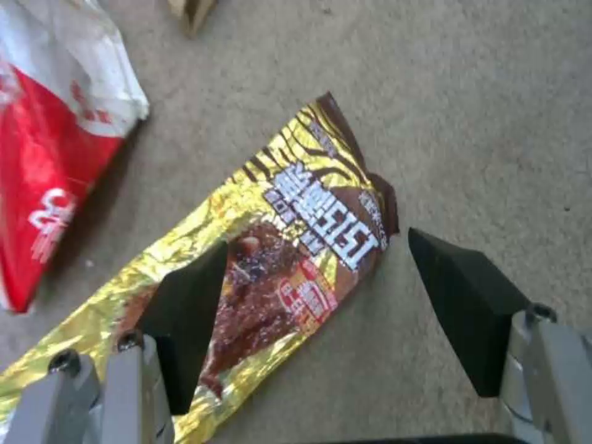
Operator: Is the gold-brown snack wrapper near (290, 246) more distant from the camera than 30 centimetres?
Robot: Nope.
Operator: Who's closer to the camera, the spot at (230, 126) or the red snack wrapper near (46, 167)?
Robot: The red snack wrapper near (46, 167).
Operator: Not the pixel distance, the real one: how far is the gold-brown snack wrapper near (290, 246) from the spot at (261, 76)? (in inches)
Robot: Approximately 3.5 inches.
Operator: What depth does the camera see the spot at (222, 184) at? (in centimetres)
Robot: Approximately 15.5 centimetres.
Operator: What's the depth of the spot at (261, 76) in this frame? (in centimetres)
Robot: Approximately 18.8 centimetres.
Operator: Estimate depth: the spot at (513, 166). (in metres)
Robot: Approximately 0.160 metres.
